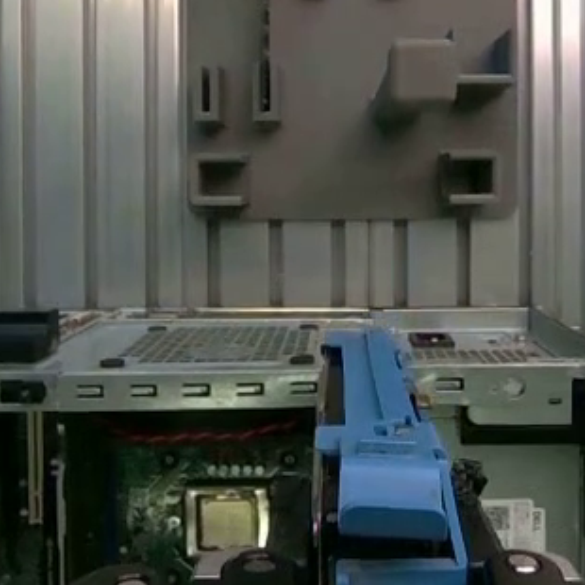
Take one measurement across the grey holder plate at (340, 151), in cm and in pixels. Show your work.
Real size ≈ 20.2 cm
Edge pixels: (183, 46), (516, 46)
Apparent size = 516 − 183 = 333 px
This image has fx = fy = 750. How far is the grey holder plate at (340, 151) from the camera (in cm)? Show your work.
Distance = focal length × real size / apparent size = 750 × 20.2 / 333 = 45.5 cm
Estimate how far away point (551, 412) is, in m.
0.306
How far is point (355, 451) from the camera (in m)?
0.141
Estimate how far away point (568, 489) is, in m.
0.318
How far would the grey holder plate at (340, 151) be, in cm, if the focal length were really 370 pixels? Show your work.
Distance = focal length × real size / apparent size = 370 × 20.2 / 333 = 22.4 cm
